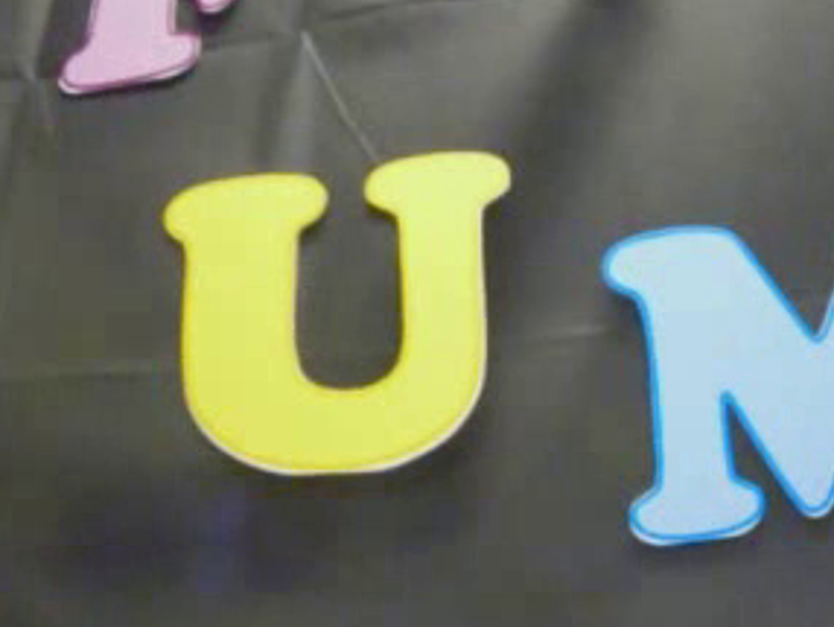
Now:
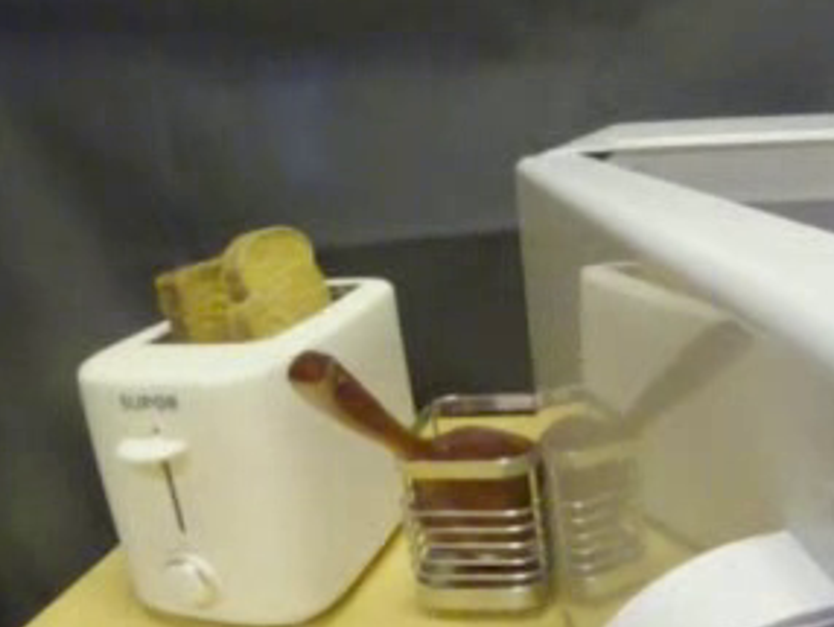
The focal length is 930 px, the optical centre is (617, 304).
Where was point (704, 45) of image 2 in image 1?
[464, 574]
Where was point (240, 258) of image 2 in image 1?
out of view
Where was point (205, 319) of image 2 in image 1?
out of view
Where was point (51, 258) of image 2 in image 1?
out of view
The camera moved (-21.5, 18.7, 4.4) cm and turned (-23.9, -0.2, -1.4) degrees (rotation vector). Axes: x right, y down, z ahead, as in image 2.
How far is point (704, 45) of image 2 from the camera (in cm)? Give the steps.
In image 1: (464, 574)
Lens distortion: too large to triangulate
Estimated depth ~ 79.8 cm
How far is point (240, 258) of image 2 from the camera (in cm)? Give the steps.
In image 1: out of view, so can't triangulate
Estimated depth ~ 52.3 cm
